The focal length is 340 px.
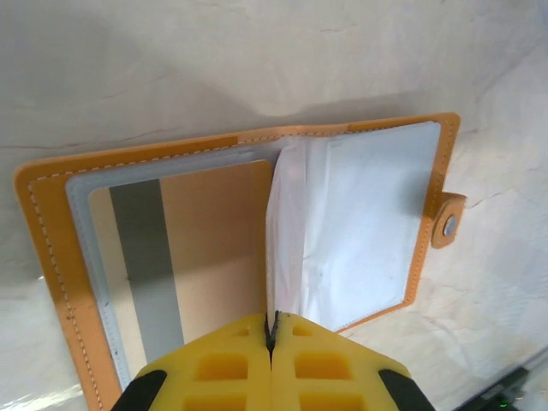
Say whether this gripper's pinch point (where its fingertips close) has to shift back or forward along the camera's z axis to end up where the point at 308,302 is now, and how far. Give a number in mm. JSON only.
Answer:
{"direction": "forward", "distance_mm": 45}

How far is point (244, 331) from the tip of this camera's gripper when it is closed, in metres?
0.016

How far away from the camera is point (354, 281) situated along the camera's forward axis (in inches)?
5.82

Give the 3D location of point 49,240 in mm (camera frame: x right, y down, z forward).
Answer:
(-56, 9, 85)

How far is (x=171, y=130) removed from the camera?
96 mm

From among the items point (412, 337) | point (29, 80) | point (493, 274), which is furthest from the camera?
point (493, 274)

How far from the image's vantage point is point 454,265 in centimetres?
22.7

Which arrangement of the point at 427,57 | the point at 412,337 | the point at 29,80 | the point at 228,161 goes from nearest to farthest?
the point at 29,80 → the point at 228,161 → the point at 427,57 → the point at 412,337

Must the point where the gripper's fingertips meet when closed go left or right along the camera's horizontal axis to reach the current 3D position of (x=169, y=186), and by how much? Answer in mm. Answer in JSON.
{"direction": "left", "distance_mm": 28}

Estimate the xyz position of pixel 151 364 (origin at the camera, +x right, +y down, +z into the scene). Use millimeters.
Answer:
(-22, 30, 63)

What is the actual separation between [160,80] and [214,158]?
0.025m

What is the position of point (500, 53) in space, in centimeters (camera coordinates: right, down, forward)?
(11.6, -7.7, 16.7)

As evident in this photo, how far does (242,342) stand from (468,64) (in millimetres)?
162

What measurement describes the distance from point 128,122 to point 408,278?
148mm

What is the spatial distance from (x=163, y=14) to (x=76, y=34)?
2.1cm

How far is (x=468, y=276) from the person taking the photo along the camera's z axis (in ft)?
0.809

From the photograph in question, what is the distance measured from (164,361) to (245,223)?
5.3 cm

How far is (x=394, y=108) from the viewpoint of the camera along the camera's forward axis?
0.463 feet

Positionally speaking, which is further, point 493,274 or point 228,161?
point 493,274

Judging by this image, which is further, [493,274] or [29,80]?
[493,274]

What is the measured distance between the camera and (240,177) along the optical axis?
0.338ft

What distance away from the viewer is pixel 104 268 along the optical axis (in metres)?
0.093

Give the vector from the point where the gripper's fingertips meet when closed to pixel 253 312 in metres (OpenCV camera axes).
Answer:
(-0.007, 0.004, 0.032)

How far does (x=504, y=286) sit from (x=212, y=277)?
299 millimetres

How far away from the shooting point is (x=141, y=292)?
100mm

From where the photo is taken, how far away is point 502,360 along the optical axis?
1.265ft

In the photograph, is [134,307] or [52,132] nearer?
[52,132]
